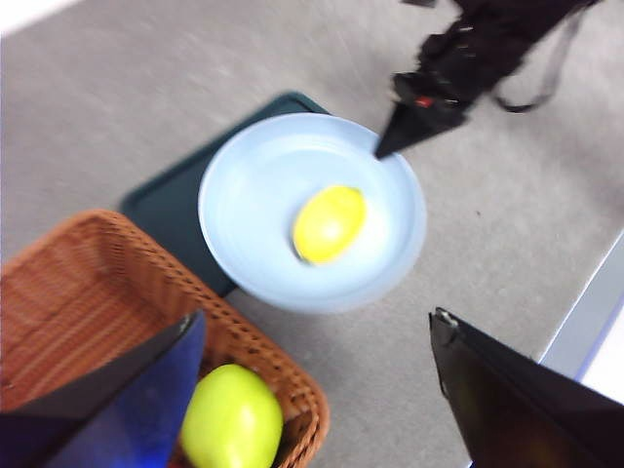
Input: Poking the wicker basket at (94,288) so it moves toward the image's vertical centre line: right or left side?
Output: left
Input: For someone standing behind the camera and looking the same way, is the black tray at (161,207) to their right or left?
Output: left
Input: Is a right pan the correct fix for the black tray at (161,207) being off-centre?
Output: no
